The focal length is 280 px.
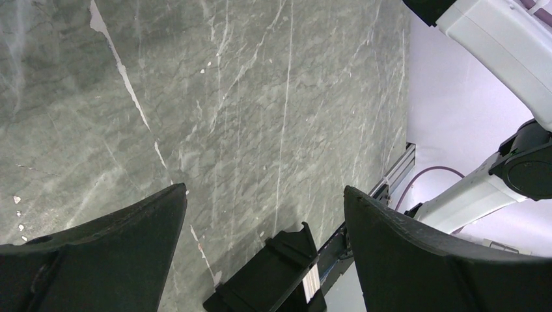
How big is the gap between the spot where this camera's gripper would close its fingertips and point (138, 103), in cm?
15.1

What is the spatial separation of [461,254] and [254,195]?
0.31 meters

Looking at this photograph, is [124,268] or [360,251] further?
[360,251]

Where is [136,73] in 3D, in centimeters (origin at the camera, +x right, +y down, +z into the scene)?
(-11.3, -6.9, 22.7)

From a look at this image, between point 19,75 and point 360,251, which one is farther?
point 19,75

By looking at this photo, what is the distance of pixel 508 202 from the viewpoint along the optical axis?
0.37 meters

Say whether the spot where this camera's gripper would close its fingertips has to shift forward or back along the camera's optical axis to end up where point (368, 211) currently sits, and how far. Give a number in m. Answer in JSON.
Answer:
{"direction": "back", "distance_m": 0.040}

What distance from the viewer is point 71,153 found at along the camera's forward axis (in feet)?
0.68

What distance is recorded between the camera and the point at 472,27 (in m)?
0.29

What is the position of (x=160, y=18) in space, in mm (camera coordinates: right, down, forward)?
(-95, -116, 232)

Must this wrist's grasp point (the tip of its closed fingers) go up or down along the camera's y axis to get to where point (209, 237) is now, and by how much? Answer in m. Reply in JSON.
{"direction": "down", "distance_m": 0.074}

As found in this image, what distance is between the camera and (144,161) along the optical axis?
0.25 metres

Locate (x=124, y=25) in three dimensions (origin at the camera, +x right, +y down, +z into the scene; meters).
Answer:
(-0.116, -0.102, 0.213)

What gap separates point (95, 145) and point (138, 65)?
7.2cm

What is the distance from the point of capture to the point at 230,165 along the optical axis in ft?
1.05

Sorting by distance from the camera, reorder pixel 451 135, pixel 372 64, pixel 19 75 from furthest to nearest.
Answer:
pixel 451 135, pixel 372 64, pixel 19 75

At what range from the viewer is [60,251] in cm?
6.3

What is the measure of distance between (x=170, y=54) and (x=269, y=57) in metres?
0.12

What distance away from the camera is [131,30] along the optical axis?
218mm

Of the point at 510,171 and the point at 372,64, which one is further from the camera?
the point at 372,64

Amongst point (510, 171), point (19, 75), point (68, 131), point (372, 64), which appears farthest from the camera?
point (372, 64)

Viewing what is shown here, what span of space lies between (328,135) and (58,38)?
35.7 cm

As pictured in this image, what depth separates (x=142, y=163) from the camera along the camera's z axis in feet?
0.81

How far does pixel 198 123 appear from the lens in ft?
0.91

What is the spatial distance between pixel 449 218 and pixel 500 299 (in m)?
0.48

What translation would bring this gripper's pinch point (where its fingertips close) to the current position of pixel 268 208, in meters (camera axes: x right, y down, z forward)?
(-0.003, 0.053, 0.236)

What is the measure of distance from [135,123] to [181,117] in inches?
1.67
